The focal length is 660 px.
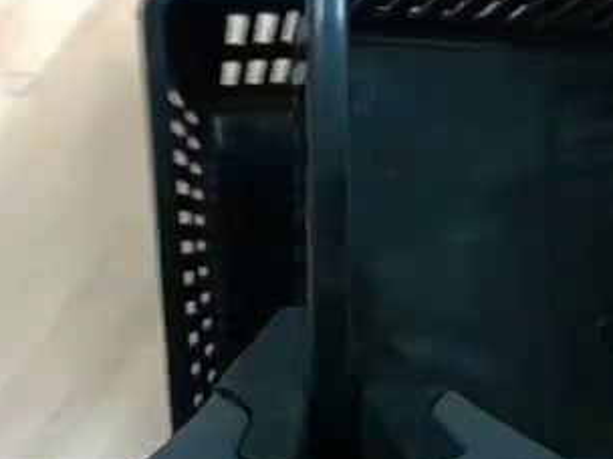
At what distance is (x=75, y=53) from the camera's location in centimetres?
18.7

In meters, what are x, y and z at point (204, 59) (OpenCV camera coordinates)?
(-0.025, -0.042, 0.160)

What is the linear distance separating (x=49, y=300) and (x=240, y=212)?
0.203 ft

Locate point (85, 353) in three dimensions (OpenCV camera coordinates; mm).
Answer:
(-65, 36, 186)

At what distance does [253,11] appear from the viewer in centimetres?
14.5

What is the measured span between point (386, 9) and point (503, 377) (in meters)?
0.092

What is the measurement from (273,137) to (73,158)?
0.059 metres

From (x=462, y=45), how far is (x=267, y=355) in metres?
0.107

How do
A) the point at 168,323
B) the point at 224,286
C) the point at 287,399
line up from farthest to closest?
1. the point at 224,286
2. the point at 168,323
3. the point at 287,399

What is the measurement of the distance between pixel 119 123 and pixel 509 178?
4.29 inches

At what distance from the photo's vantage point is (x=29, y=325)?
0.601 ft

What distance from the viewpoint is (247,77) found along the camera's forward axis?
0.172 m

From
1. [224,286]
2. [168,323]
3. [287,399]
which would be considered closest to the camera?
[287,399]

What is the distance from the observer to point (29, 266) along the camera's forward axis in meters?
0.183

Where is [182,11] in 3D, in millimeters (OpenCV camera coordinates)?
(-27, -48, 141)

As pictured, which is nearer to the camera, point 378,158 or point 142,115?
point 378,158

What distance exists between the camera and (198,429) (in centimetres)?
6.4

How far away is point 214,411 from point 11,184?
14.2 centimetres

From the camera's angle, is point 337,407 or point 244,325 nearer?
point 337,407

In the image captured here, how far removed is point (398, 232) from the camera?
156 mm

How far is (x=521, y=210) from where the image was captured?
0.165m

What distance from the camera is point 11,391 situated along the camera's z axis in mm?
182

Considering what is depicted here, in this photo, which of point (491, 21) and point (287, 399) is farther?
point (491, 21)
